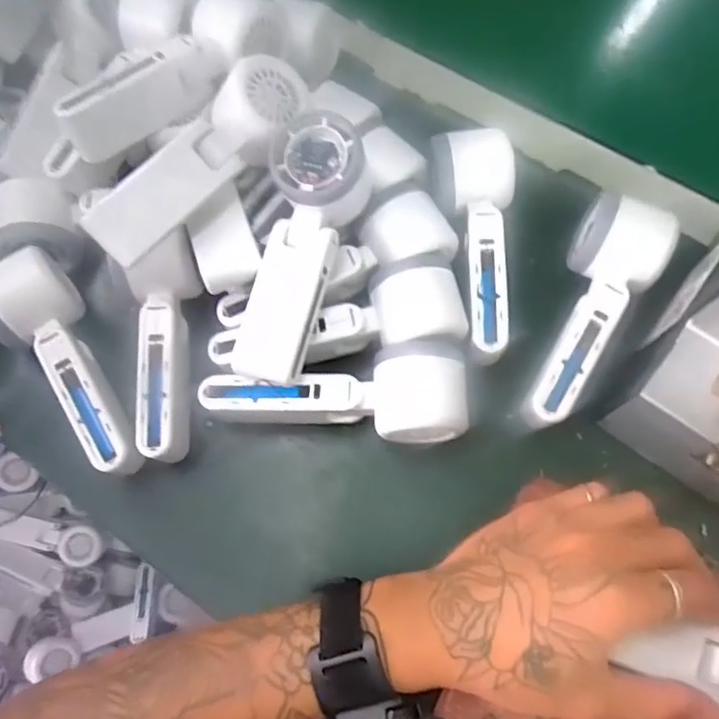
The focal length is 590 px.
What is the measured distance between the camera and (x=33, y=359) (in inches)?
14.70

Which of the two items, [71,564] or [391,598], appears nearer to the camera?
[391,598]

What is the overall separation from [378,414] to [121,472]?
6.38 inches

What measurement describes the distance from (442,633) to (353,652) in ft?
0.14

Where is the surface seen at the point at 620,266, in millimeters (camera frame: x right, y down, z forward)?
(169, -60, 379)

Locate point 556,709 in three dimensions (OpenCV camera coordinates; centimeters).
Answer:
(8.9, 15.9, 26.7)

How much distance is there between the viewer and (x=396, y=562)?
0.40m

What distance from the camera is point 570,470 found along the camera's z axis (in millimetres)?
391

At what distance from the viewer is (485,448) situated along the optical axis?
399mm

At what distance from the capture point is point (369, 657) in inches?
10.88

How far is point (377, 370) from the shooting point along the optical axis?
14.54 inches

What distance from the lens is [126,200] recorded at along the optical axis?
33.8cm

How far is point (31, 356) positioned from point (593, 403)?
1.194ft

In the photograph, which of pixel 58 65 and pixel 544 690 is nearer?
pixel 544 690

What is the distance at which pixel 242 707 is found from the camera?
27.8 cm

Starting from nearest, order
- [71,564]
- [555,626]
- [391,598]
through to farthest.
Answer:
[555,626] < [391,598] < [71,564]

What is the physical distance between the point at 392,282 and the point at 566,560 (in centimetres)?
19.2

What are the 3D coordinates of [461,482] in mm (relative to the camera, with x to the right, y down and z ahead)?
(70, 84, 402)

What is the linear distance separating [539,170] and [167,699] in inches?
16.27

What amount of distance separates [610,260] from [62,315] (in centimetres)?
36.2

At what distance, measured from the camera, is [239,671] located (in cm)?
28.1

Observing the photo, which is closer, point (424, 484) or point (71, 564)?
point (424, 484)

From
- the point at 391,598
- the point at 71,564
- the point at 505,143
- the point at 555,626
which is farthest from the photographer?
the point at 71,564
